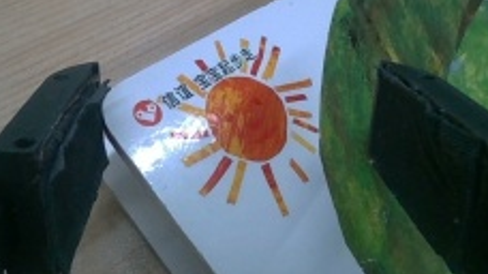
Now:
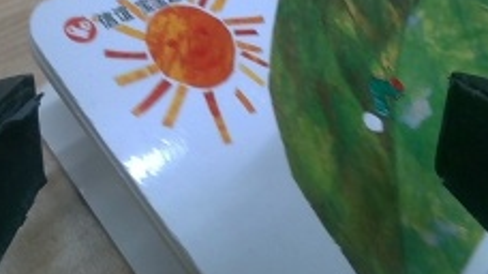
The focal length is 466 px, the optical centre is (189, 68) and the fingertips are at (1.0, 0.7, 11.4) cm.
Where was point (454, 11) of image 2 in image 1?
out of view
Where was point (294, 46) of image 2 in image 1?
[341, 107]
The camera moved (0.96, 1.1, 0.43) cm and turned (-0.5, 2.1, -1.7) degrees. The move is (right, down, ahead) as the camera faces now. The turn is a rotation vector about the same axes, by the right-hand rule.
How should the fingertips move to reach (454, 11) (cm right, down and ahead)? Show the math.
Match in image 1: out of view, so can't triangulate
Depth ≈ 15.2 cm
Right of the camera = (x - centre x) · depth / focal length = (454 - 189) · 15.2 / 466 = 8.6 cm
Down from the camera = (y - centre y) · depth / focal length = (11 - 68) · 15.2 / 466 = -1.9 cm
Offset = (right, down, depth) - fingertips = (8.6, -1.9, 15.2) - (1.0, 0.7, 11.4) = (7.6, -2.6, 3.8) cm
Between the fingers? no
